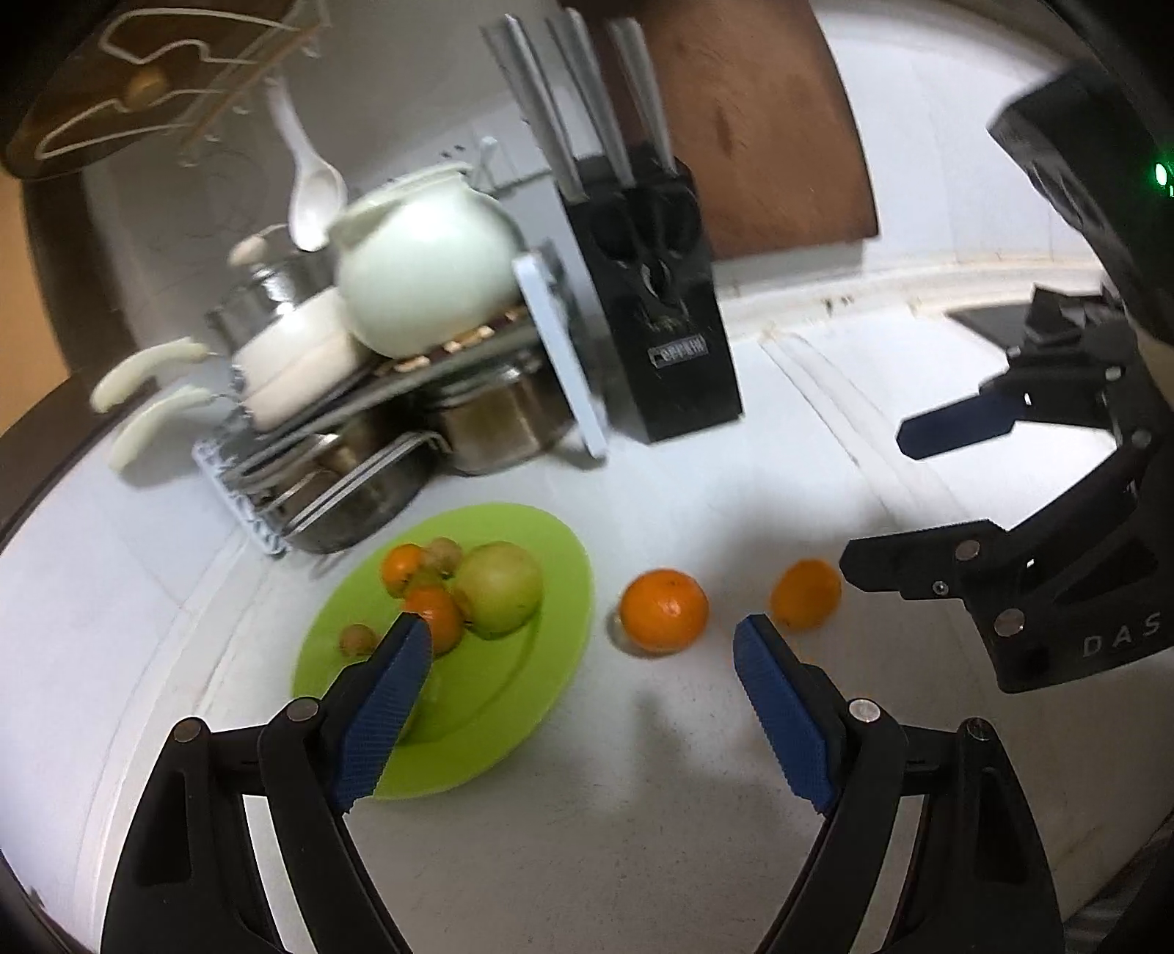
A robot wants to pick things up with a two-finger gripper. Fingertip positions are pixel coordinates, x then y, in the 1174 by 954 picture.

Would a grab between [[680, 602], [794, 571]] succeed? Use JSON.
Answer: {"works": false, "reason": "finger_hits_object"}

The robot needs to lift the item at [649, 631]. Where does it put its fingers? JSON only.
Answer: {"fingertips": [[608, 646], [729, 604]]}

